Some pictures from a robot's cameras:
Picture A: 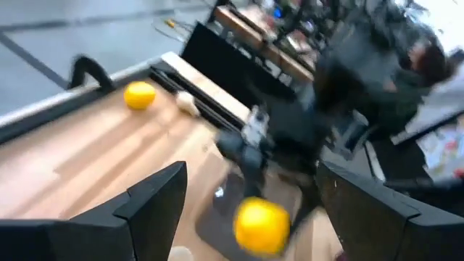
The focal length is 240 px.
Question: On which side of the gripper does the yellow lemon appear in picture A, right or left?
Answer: Left

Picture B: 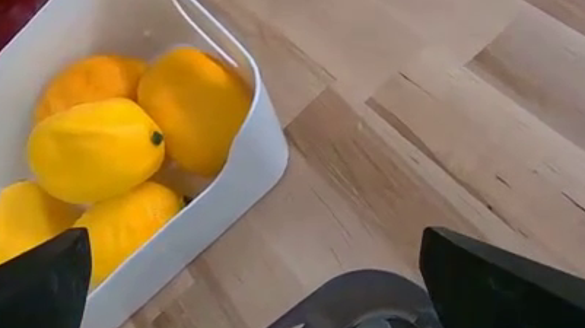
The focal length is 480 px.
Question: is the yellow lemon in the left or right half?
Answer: Left

